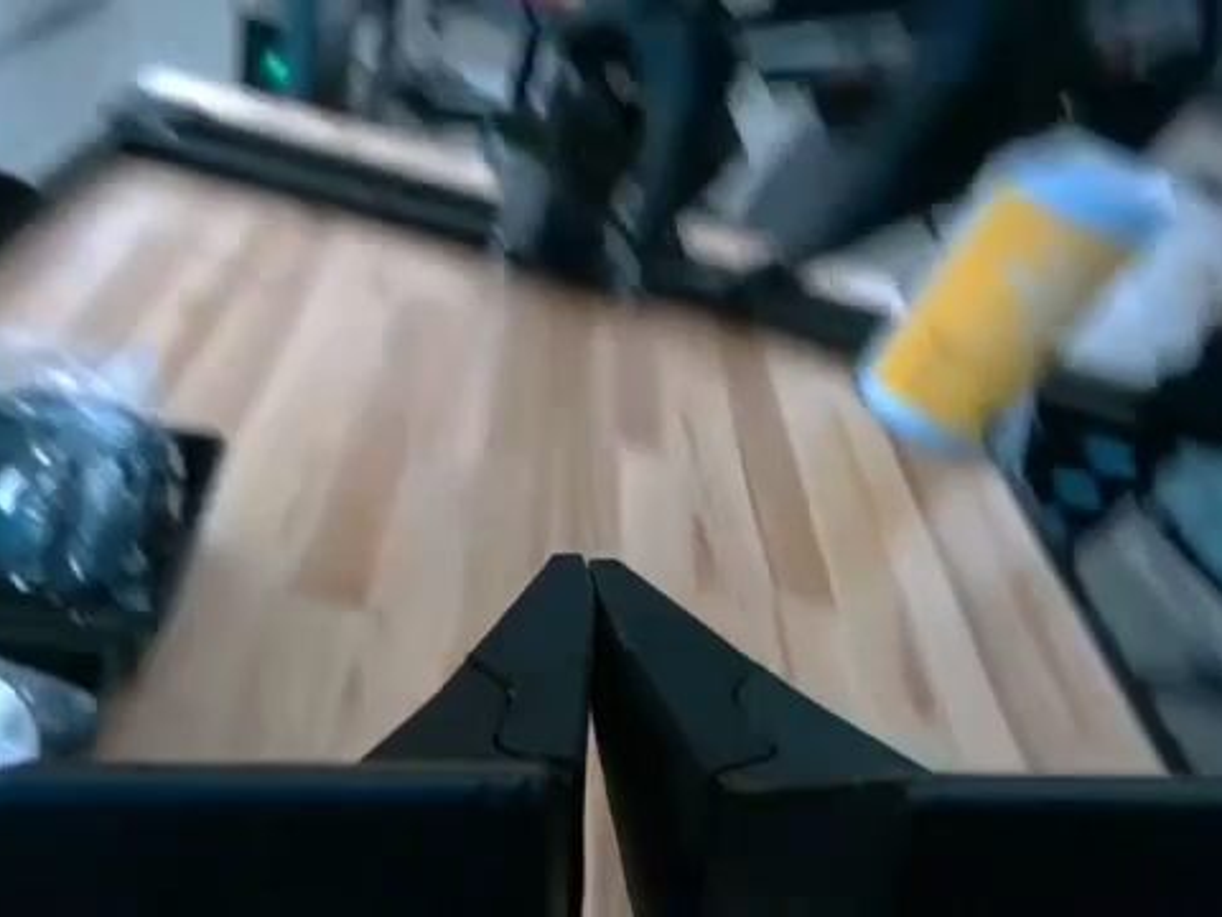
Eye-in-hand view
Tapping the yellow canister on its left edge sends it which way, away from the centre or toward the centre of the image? away from the centre
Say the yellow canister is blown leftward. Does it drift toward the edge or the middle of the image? the middle
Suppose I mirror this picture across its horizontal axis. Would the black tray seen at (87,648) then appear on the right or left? left
